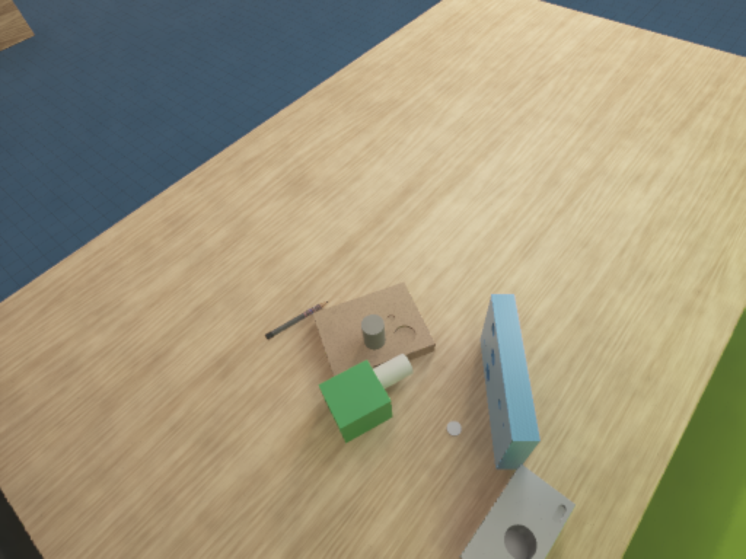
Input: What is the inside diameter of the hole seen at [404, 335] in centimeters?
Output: 3
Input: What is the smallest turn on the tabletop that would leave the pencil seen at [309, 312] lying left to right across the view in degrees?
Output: 34
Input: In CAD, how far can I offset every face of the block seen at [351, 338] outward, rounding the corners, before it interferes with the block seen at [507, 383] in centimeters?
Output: 7
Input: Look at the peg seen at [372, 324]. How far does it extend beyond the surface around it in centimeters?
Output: 4
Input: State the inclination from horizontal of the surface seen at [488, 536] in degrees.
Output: 0
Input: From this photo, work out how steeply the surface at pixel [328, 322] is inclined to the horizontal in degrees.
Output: 0
